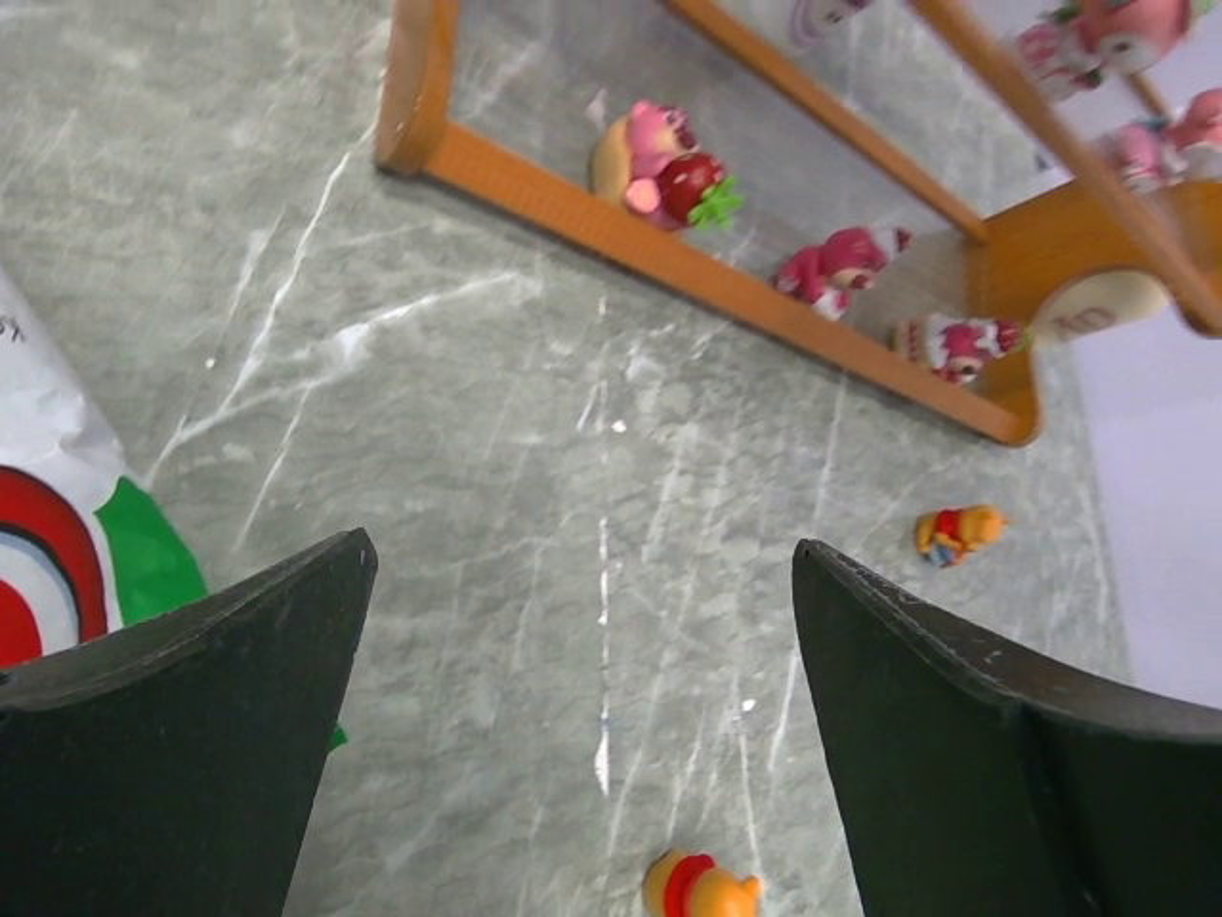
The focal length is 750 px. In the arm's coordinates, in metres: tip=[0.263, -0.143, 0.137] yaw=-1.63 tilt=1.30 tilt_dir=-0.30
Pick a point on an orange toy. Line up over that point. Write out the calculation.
Orange toy: at (684, 883)
Where the gripper would land: (340, 612)
Offset right in the image ~ 0.134 m
Offset up in the image ~ -0.089 m
Image right, in the arm's axes = (cos(yaw), sin(yaw)) = (cos(-1.63), sin(-1.63)) = (-0.059, -0.998)
Image up, in the arm's axes = (-sin(yaw), cos(yaw)) = (0.998, -0.059)
Move = offset right * image right + offset up * image up = 0.134 * (-0.059, -0.998) + (-0.089) * (0.998, -0.059) = (-0.097, -0.128) m
Goal = tip + move = (0.263, -0.143) + (-0.097, -0.128) = (0.166, -0.271) m
Distance to move = sqrt((-0.097)**2 + (-0.128)**2) = 0.161 m
Lined up before moving (within 0.02 m)? 0.161 >= 0.02, so no
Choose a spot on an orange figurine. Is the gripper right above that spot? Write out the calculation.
Orange figurine: at (951, 533)
Where the gripper would land: (340, 612)
Offset right in the image ~ 0.355 m
Offset up in the image ~ 0.077 m
Image right, in the arm's axes = (cos(yaw), sin(yaw)) = (cos(-1.63), sin(-1.63)) = (-0.059, -0.998)
Image up, in the arm's axes = (-sin(yaw), cos(yaw)) = (0.998, -0.059)
Move = offset right * image right + offset up * image up = 0.355 * (-0.059, -0.998) + 0.077 * (0.998, -0.059) = (0.056, -0.359) m
Goal = tip + move = (0.263, -0.143) + (0.056, -0.359) = (0.319, -0.502) m
Distance to move = sqrt(0.056**2 + (-0.359)**2) = 0.363 m
Lined up (within 0.02 m)? 0.363 >= 0.02, so no
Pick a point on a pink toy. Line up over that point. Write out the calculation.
Pink toy: at (821, 276)
Where the gripper would land: (340, 612)
Offset right in the image ~ 0.228 m
Offset up in the image ~ 0.201 m
Image right, in the arm's axes = (cos(yaw), sin(yaw)) = (cos(-1.63), sin(-1.63)) = (-0.059, -0.998)
Image up, in the arm's axes = (-sin(yaw), cos(yaw)) = (0.998, -0.059)
Move = offset right * image right + offset up * image up = 0.228 * (-0.059, -0.998) + 0.201 * (0.998, -0.059) = (0.187, -0.239) m
Goal = tip + move = (0.263, -0.143) + (0.187, -0.239) = (0.450, -0.382) m
Distance to move = sqrt(0.187**2 + (-0.239)**2) = 0.303 m
Lined up before moving (within 0.02 m)? 0.303 >= 0.02, so no
